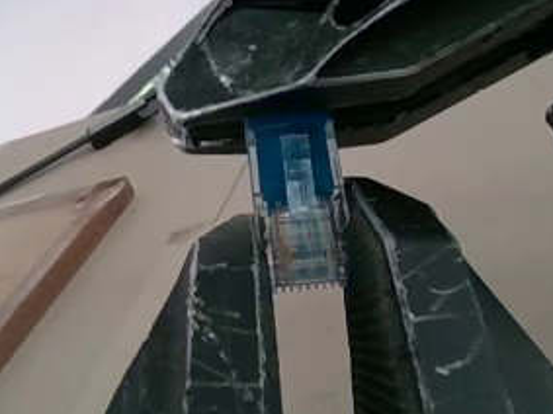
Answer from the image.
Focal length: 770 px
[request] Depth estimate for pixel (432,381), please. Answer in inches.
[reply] 2.4 in.
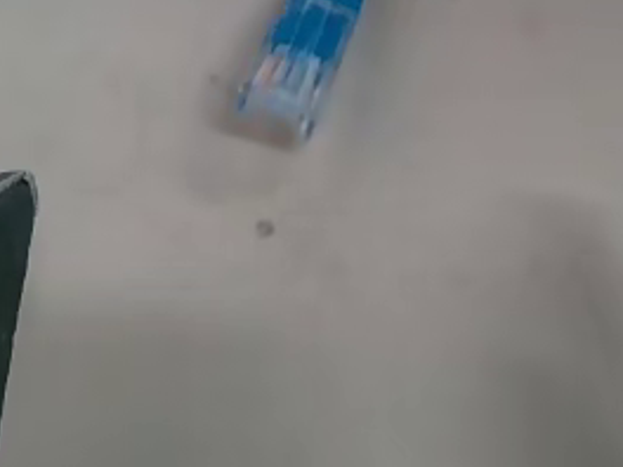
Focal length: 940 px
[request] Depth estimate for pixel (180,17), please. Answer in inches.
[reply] 5.3 in.
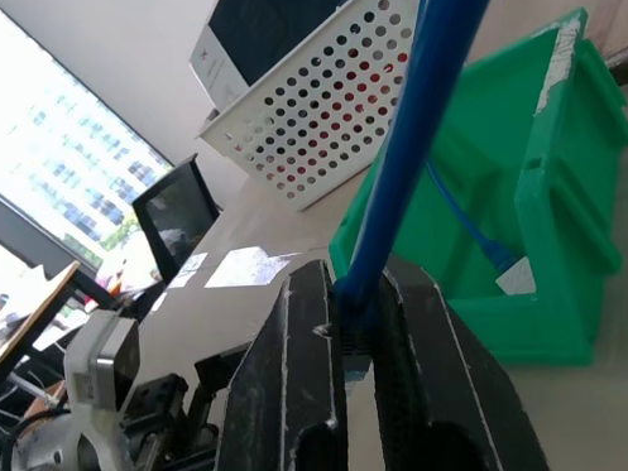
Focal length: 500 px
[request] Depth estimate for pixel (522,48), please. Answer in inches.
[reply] 10.6 in.
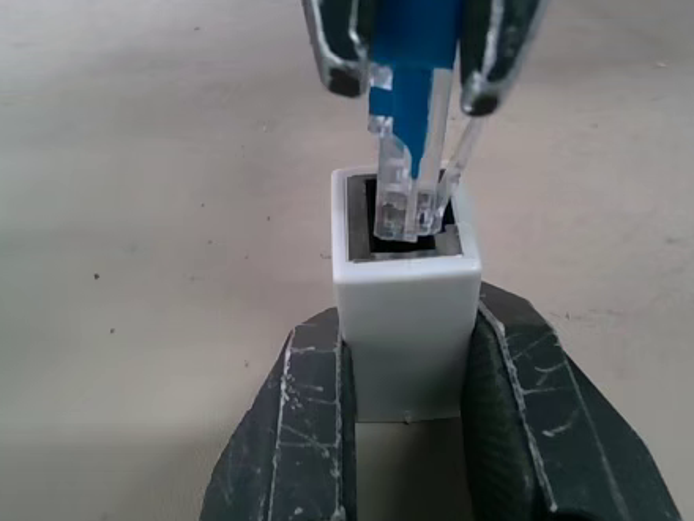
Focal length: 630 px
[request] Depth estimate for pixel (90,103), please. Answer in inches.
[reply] 5.8 in.
